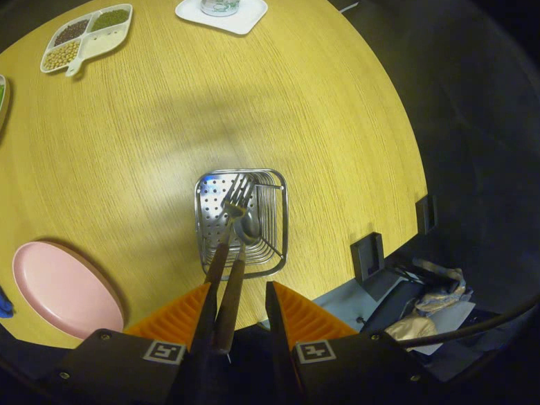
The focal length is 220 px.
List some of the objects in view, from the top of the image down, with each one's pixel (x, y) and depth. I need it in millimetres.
- metal wire basket: [268, 201]; 279 mm
- black plastic bracket: [426, 208]; 339 mm
- black plastic bracket: [368, 259]; 312 mm

